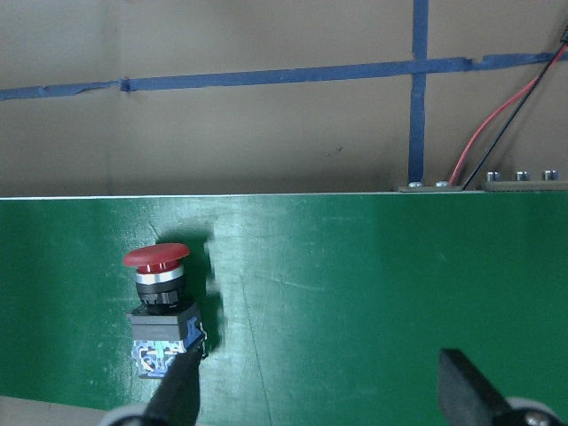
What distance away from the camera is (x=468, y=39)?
0.28 meters

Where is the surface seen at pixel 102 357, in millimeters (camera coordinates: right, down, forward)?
(-129, 101, 290)

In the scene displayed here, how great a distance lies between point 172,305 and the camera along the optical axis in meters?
0.26

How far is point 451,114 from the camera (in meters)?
0.29

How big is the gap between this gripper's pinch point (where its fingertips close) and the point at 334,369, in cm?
10.0

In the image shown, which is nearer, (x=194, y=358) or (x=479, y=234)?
(x=194, y=358)

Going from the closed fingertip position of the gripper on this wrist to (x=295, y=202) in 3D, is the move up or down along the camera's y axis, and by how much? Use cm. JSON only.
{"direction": "up", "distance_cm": 6.4}

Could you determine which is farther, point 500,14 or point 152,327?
point 500,14

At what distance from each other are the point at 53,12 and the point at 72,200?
0.19 meters

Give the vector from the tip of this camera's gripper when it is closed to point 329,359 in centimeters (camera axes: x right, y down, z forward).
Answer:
(1.5, 3.2, 9.2)

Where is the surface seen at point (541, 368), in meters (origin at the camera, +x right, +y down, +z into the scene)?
(0.140, 0.085, 0.224)

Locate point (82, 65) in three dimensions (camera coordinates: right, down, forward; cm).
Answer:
(-17.7, -12.8, 35.8)

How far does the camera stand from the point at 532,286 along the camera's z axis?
0.733ft

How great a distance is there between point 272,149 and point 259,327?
0.14m

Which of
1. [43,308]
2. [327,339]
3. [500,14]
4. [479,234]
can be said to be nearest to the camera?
[479,234]

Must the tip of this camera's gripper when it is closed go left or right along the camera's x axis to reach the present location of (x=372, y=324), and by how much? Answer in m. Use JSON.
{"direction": "right", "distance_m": 0.040}

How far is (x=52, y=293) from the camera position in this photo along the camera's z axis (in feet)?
0.97

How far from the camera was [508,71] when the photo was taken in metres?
0.28

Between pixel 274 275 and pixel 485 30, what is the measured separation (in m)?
0.22

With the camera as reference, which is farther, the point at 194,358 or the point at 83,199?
the point at 83,199

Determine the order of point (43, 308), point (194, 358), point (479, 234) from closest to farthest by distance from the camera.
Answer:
1. point (194, 358)
2. point (479, 234)
3. point (43, 308)

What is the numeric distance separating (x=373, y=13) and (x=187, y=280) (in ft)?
0.75

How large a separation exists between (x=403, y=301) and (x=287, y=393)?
93mm

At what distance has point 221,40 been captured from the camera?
0.33 metres

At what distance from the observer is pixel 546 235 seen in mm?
219

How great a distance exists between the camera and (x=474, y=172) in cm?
27.6

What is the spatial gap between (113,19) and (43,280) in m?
0.22
